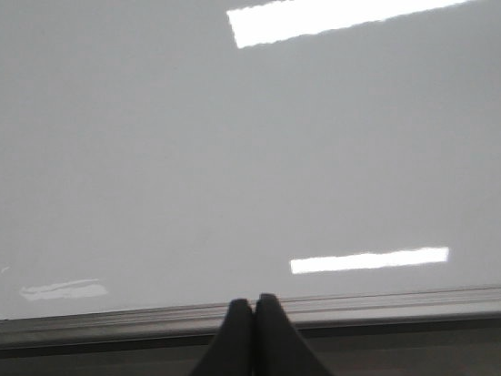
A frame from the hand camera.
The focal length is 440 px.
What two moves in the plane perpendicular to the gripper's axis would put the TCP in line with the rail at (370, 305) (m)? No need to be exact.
0.08 m right and 0.10 m down.

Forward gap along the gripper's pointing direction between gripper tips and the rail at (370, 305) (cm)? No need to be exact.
About 16 cm.

